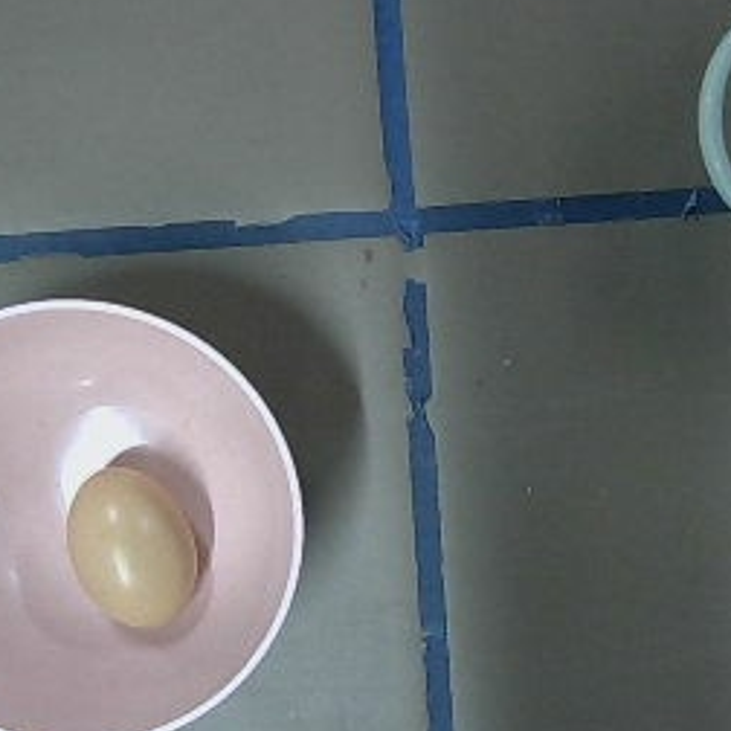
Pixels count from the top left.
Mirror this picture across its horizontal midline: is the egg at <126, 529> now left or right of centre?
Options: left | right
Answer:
left
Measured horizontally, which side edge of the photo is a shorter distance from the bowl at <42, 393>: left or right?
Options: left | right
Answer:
left
